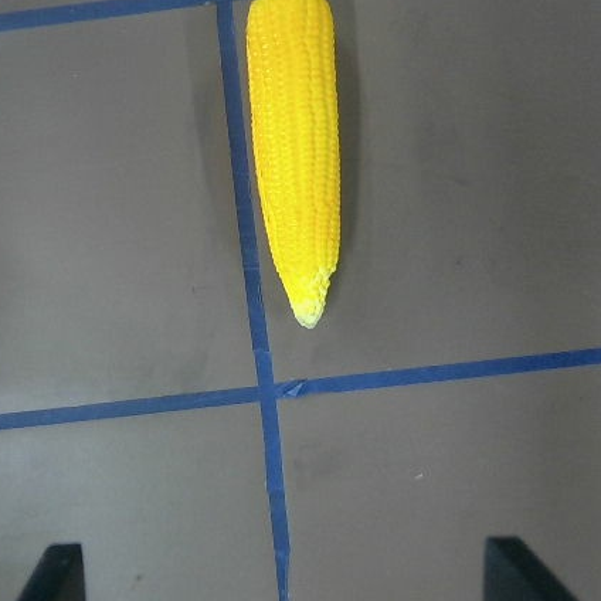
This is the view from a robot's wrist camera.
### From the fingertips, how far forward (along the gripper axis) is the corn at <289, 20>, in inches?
7.9

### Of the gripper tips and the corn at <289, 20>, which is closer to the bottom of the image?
the gripper tips

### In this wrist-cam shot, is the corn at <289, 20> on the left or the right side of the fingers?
right

